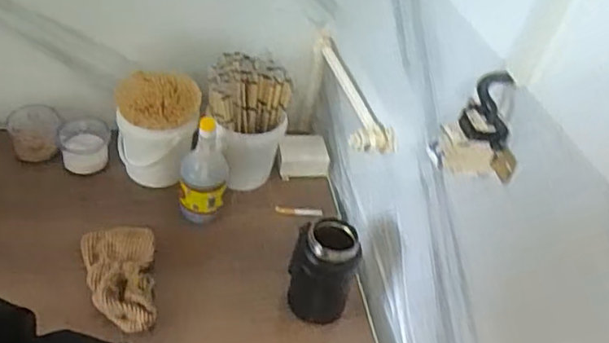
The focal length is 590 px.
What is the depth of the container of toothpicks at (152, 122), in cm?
118.4
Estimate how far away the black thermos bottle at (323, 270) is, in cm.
97.4
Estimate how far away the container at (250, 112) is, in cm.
118.1
